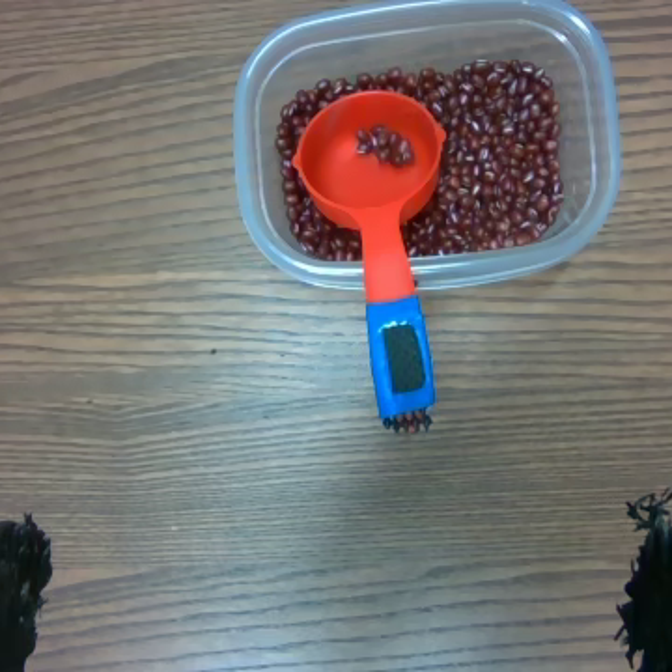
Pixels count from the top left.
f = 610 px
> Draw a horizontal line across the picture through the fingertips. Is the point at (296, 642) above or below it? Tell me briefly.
In the picture, the point at (296, 642) is below the fingertips.
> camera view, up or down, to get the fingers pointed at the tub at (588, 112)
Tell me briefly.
In the picture, up.
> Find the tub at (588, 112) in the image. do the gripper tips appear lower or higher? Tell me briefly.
In the image, the gripper tips appear lower than the tub at (588, 112).
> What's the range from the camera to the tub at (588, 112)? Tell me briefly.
About 25 cm.
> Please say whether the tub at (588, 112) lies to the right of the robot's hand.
yes
